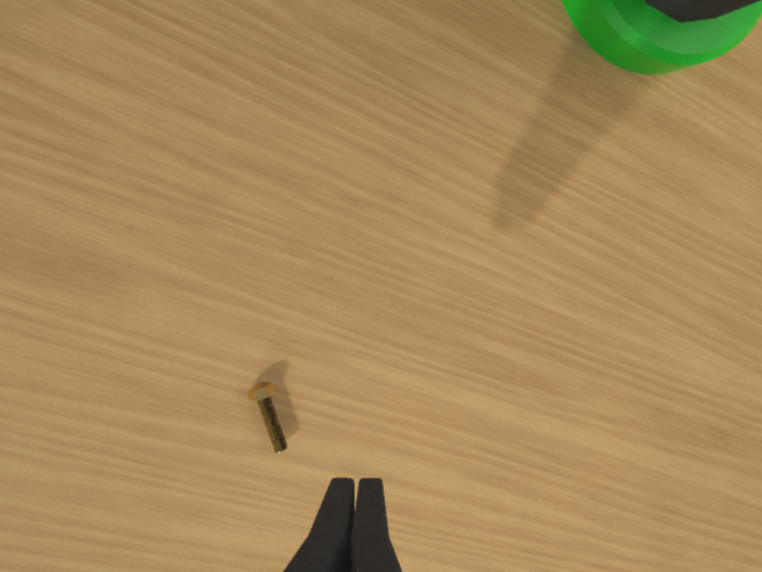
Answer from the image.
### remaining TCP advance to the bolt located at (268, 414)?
58 mm

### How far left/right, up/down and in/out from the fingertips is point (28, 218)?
103 mm left, 69 mm up, 47 mm forward

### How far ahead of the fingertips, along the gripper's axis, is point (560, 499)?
96 mm

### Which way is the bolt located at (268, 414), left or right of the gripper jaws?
Left

